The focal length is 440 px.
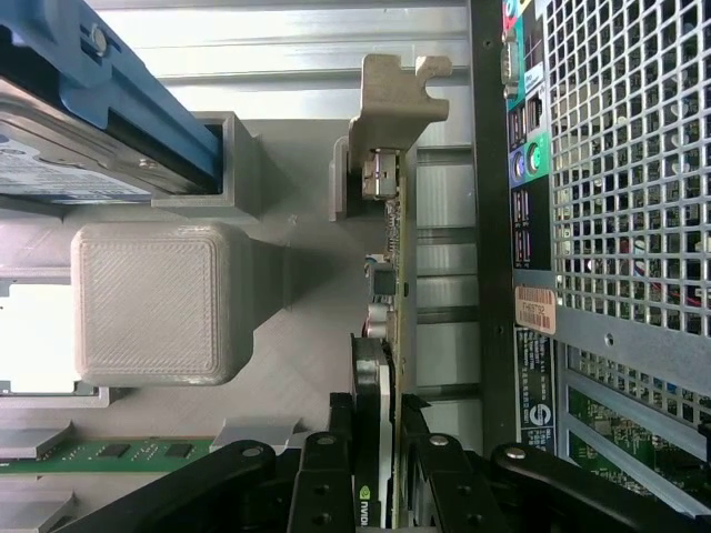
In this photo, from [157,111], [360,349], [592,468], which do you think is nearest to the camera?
[157,111]

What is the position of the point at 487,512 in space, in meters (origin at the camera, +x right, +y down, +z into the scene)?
(0.023, 0.042, 0.076)

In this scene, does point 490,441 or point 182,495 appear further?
point 490,441

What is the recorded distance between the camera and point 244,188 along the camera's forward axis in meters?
0.186

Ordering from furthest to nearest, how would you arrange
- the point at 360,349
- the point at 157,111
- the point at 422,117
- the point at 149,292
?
the point at 360,349
the point at 157,111
the point at 422,117
the point at 149,292

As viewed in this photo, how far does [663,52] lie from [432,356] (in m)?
0.155

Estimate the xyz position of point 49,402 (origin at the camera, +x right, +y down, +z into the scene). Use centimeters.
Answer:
(-14.2, 6.1, 20.1)

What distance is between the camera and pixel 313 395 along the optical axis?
0.216 meters

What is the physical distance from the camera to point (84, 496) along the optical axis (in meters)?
0.213

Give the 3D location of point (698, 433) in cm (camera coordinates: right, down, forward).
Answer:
(7.9, 3.7, 9.9)

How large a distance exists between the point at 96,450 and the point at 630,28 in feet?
0.850

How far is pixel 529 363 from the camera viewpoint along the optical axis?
0.674 ft

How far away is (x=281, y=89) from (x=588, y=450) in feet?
0.751

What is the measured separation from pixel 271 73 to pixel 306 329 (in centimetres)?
12.8

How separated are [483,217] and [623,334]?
92mm

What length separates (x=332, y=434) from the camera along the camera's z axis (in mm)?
111

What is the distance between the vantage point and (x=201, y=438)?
0.213m

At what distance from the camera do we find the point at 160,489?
0.085 meters

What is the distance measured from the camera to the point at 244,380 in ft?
0.705

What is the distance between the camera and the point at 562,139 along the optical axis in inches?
6.16

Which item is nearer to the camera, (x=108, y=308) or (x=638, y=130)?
(x=108, y=308)

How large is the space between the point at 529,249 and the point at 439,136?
0.243 ft

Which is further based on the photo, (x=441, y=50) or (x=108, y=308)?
(x=441, y=50)
